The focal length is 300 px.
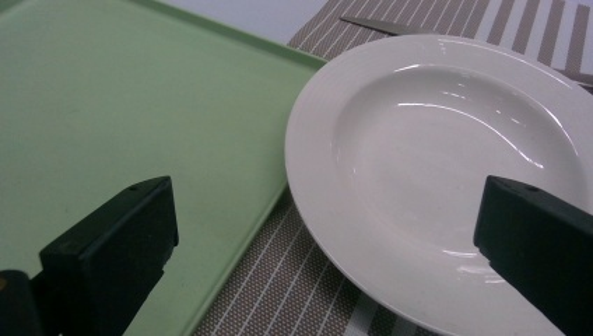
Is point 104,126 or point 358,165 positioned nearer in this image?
point 358,165

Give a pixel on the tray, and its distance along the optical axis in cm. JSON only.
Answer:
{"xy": [105, 119], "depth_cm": 24.4}

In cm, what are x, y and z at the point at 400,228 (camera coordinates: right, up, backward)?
(6.5, -3.7, -18.8)

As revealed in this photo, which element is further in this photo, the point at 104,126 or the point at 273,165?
the point at 104,126

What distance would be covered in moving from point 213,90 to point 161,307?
0.558 feet

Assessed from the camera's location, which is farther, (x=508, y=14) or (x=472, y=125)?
(x=508, y=14)

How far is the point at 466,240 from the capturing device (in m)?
0.185

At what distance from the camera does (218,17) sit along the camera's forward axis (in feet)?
1.018

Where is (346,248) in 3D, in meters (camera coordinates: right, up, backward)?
(0.027, -0.042, -0.158)

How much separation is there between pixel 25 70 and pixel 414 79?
340mm

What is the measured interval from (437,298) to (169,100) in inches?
9.36

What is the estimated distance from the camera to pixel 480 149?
0.216m

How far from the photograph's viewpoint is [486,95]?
22.5cm

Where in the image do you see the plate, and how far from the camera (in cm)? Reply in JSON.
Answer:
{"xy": [448, 168], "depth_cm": 20.9}

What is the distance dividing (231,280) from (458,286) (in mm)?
124

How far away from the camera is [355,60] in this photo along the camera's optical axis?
22.8cm

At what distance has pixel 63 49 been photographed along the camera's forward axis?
28.8 cm

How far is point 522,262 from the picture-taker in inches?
2.99

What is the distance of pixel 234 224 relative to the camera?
0.651ft
